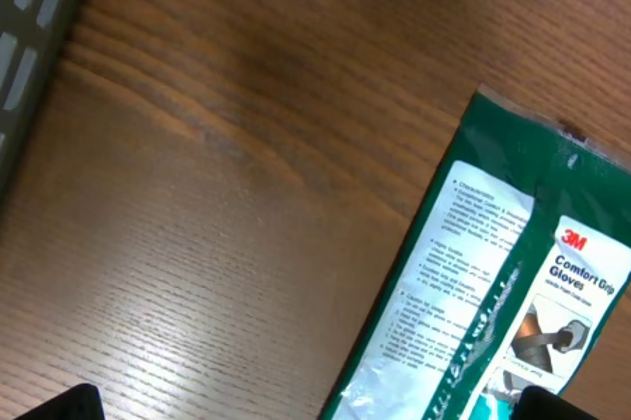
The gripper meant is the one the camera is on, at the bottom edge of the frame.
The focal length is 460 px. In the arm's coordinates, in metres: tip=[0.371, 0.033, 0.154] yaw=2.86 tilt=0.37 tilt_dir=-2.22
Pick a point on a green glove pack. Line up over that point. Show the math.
Green glove pack: pixel (498, 333)
Spot straight below the gripper: (262, 278)
Gap right in the image ≈ 0.132 m
Gap up in the image ≈ -0.031 m
Image right, in the arm's axes = (cos(yaw), sin(yaw)) = (cos(2.86), sin(2.86)) = (-0.961, 0.278)
Image up, in the arm's axes = (-sin(yaw), cos(yaw)) = (-0.278, -0.961)
Move = gap right × image right + gap up × image up = 0.132 × (-0.961, 0.278) + (-0.031) × (-0.278, -0.961) = (-0.118, 0.066) m
Target = tip + move = (0.371, 0.033) + (-0.118, 0.066) = (0.253, 0.099) m
Length of the move = √((-0.118)² + 0.066²) = 0.135 m
Lined up to begin with (within 0.02 m)? 0.135 ≥ 0.02, so no
